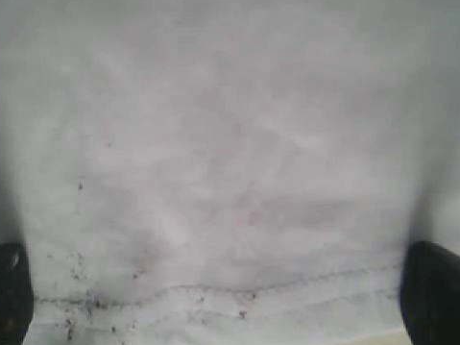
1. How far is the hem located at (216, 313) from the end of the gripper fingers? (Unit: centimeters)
1.3 cm
